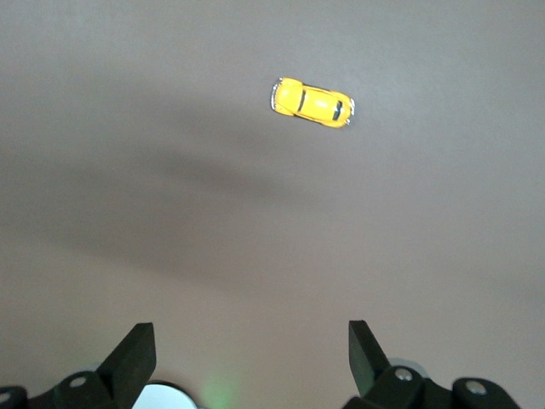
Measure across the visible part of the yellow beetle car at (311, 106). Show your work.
True size ~ 4.1 cm
Edge pixels: (308, 119), (316, 87)
Size in pixels = sqrt((316 - 308)**2 + (119 - 87)**2) = 33 px
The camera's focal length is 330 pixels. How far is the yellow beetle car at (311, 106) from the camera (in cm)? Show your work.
Distance = focal length * true size / size in pixels = 330 * 4.1 / 33 = 41.0 cm
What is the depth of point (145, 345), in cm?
13.8
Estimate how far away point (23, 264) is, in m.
0.57
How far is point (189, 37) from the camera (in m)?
0.45
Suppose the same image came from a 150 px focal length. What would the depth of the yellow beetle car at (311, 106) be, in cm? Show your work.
Distance = focal length * true size / size in pixels = 150 * 4.1 / 33 = 18.6 cm
